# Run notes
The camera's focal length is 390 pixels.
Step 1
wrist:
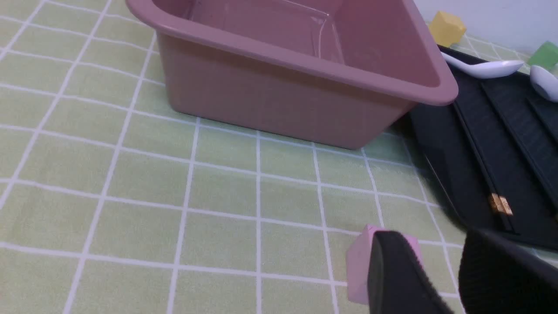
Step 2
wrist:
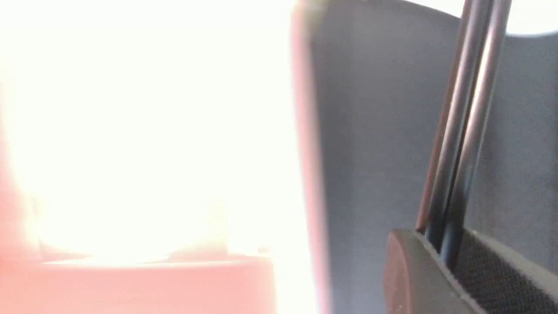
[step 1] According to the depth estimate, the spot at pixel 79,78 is 0.292 m from the camera.
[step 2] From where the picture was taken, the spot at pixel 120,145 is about 0.285 m away.
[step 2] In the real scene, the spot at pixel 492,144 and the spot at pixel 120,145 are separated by 0.287 m, point to point.
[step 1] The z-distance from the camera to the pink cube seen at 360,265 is 0.242 m.
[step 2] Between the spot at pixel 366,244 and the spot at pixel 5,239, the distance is 0.266 m.
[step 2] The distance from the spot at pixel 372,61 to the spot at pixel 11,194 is 0.279 m.
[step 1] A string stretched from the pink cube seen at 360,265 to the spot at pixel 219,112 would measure 0.148 m.
